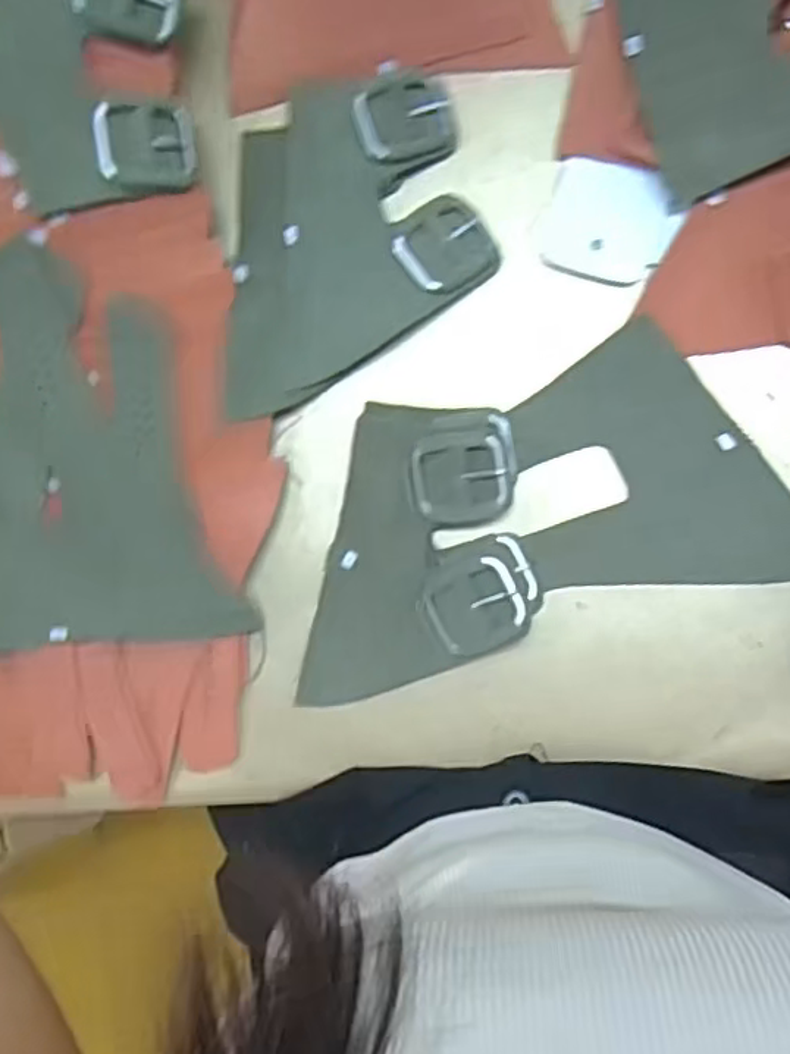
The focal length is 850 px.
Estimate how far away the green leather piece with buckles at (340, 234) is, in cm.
42.9
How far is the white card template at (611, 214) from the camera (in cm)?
42.3
